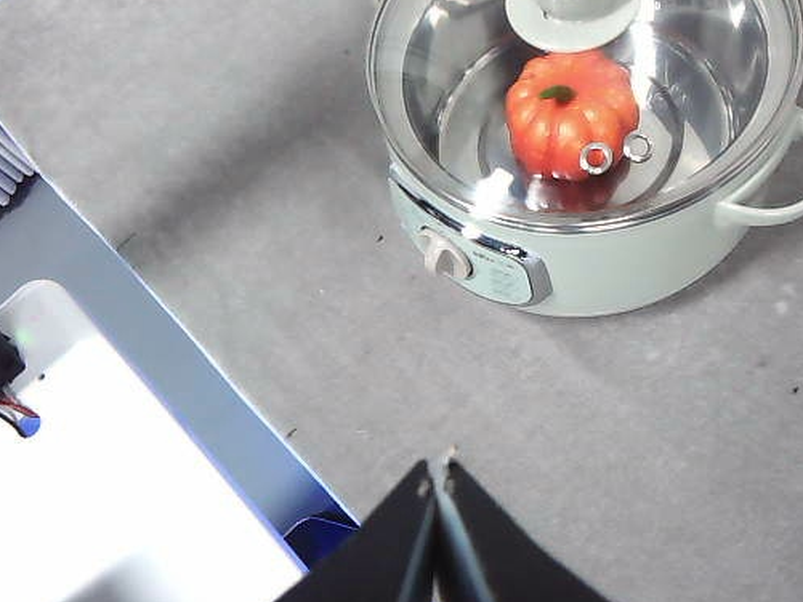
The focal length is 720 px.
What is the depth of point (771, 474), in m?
0.435
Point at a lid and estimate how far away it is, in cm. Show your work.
Pixel: (585, 79)
Opposite edges: (372, 94), (794, 94)
Span in pixels = 794 - 372 = 422 px
Physical span ≈ 22.9 cm
Distance = focal length · physical span / span in pixels = 720 · 22.9 / 422 = 39.1 cm
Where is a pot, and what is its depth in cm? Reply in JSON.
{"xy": [617, 261], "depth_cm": 39.4}
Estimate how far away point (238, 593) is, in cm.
47.5
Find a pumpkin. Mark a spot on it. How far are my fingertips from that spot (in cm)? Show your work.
Where the fingertips would meet: pixel (436, 478), depth ≈ 13.4 cm
Pumpkin: pixel (572, 114), depth ≈ 42.6 cm
Ahead = object depth - fingertip depth = 42.6 - 13.4 = 29.2 cm
Right of the fingertips ≈ 8.0 cm
Down from the fingertips ≈ -15.8 cm
Distance = √(ahead² + right² + down²) = √(29.2² + 8.0² + (-15.8)²) = 34.2 cm
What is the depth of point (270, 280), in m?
0.545
